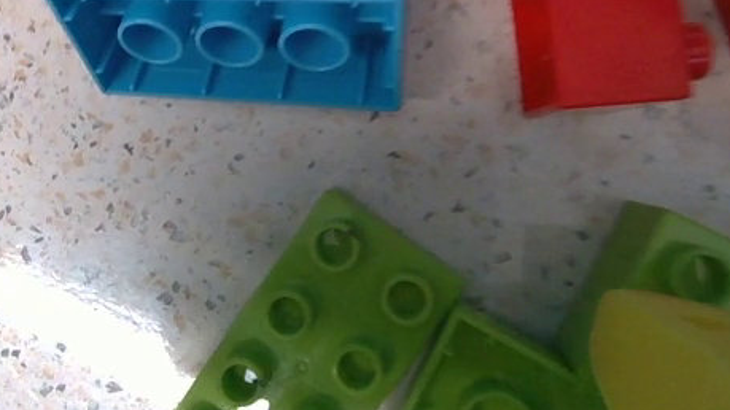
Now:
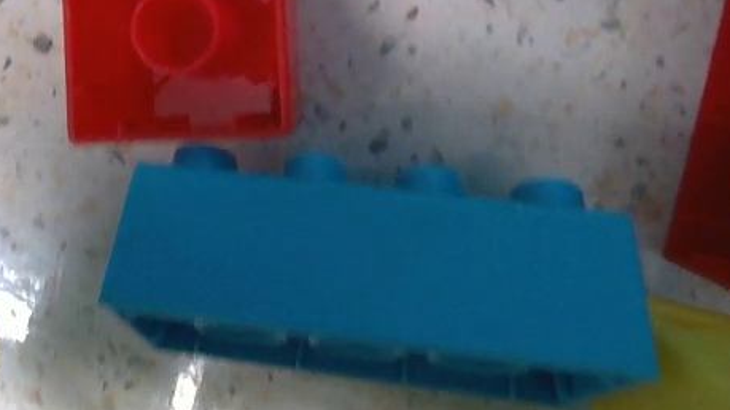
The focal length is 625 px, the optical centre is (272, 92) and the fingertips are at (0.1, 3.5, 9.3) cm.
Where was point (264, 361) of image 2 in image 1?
[179, 93]
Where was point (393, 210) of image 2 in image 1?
out of view
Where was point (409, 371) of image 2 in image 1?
[286, 83]
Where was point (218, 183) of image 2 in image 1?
out of view
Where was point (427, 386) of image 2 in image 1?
[302, 103]
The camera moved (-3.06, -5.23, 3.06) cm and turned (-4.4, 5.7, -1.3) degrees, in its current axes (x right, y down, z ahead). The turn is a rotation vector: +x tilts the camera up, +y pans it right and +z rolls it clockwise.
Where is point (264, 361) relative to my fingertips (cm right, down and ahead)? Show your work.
In image 1: (179, 93)
Lens distortion: small
With the camera's turn undone = (179, 93) rotated by (4.4, -5.7, 1.3) degrees = (114, 42)
Parallax in y = 42 − 361 = -319 px
Pixels from centre = 42 − 92 = -50 px
Depth = (focal length × move down − pixels from centre × move ahead) / parallax = (625 × (-5.23) − (-50) × 3.06) / (-319) = (-3268.75 − (-153)) / (-319) = -3115.75 / (-319) = 9.8 cm
Right of the camera = (x − centre x) × depth / focal length = (264 − 272) × 9.8 / 625 = -0.1 cm
Down from the camera = (y − centre y) × depth / focal length = (361 − 92) × 9.8 / 625 = 4.2 cm
From the fingertips = (right, down, depth) − fingertips = (-0.1, 4.2, 9.8) − (0.1, 3.5, 9.3) = (-0.2, 0.7, 0.5) cm
If I closed now, would that point be between the fingertips? yes
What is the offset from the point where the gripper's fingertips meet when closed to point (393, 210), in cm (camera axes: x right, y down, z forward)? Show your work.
In image 1: out of view, so can't triangulate
Depth by eye ≈ 7.7 cm
Right of the camera = (x − centre x) × depth / focal length = (393 − 272) × 7.7 / 625 = 1.5 cm
Down from the camera = (y − centre y) × depth / focal length = (210 − 92) × 7.7 / 625 = 1.5 cm
From the fingertips = (right, down, depth) − fingertips = (1.5, 1.5, 7.7) − (0.1, 3.5, 9.3) = (1.4, -2.0, -1.6) cm
If I closed now, would that point be between the fingertips? no
